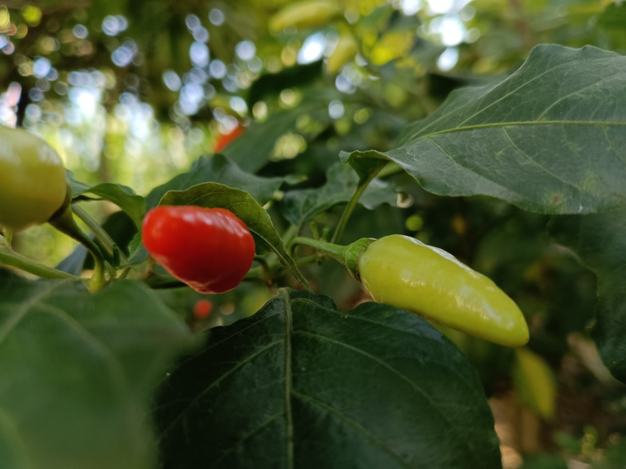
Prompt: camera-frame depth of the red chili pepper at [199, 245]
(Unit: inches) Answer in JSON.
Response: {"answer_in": 4}

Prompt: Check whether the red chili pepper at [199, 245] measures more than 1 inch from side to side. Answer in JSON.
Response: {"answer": false}

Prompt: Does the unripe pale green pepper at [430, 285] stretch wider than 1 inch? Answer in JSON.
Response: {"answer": false}

